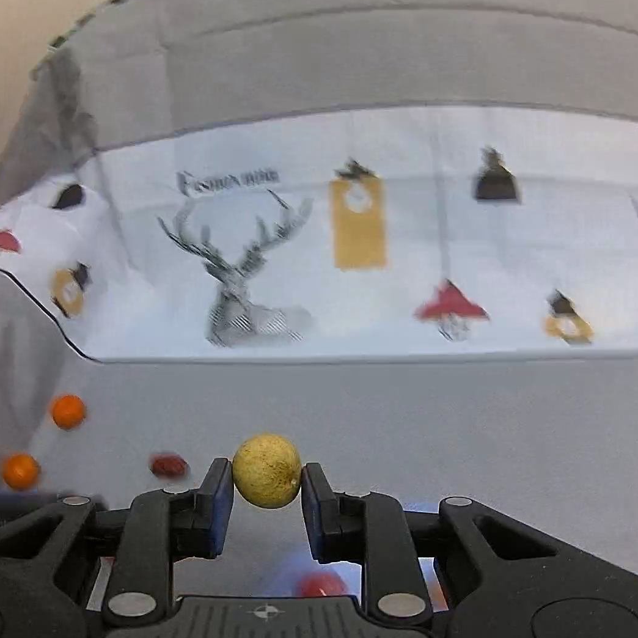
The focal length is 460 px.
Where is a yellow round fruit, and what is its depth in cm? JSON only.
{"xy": [266, 464], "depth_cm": 14.0}
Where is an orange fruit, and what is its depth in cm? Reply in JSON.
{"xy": [22, 469], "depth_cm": 39.4}
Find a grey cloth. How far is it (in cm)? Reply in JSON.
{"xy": [318, 33], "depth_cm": 44.4}
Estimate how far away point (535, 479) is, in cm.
31.9
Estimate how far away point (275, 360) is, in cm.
49.1
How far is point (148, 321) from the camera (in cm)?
57.1
